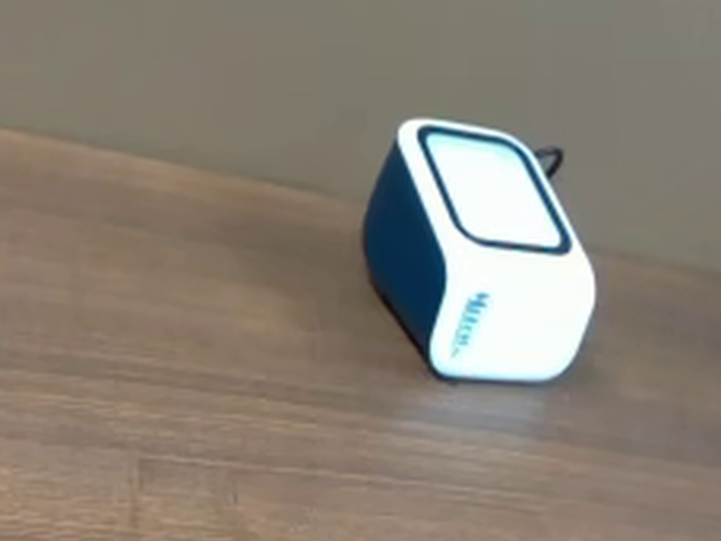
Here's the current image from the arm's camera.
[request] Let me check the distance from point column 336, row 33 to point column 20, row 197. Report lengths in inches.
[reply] 8.3 inches
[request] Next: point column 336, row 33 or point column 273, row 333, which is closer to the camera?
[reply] Point column 273, row 333
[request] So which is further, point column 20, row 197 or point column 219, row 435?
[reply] Point column 20, row 197
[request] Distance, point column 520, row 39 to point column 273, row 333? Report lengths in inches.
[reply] 10.3 inches
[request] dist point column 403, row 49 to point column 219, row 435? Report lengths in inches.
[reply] 12.0 inches
